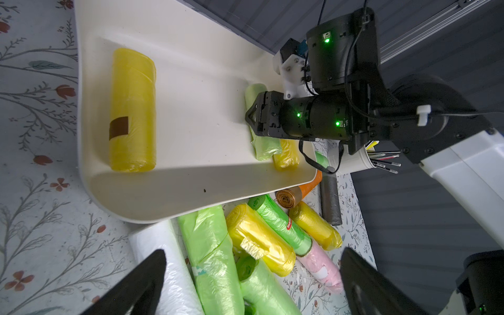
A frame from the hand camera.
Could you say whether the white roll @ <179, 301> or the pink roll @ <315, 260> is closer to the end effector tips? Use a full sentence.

The fingertips lie closer to one of the white roll @ <179, 301> and the pink roll @ <315, 260>: the white roll.

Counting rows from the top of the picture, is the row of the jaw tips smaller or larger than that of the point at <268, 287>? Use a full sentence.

The row number is smaller for the jaw tips.

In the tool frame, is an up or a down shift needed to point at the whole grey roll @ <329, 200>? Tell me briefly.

Go down.

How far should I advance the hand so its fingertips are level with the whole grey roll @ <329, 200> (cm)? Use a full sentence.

Only counting the approach direction, the whole grey roll @ <329, 200> is forward of the fingertip plane by 30.2 centimeters.

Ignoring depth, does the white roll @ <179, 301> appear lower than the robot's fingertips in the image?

Yes.

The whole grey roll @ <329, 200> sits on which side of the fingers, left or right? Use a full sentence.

The side of the gripper that the whole grey roll @ <329, 200> is on is the right.

